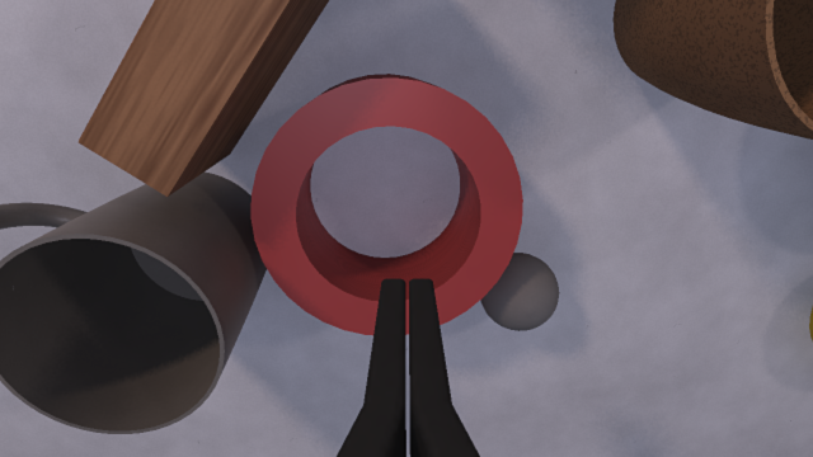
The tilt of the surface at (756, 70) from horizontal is 89°.
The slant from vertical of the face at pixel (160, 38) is 90°.
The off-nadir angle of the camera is 21°.
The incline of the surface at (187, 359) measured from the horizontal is 89°.
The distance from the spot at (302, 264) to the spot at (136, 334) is 0.09 meters.
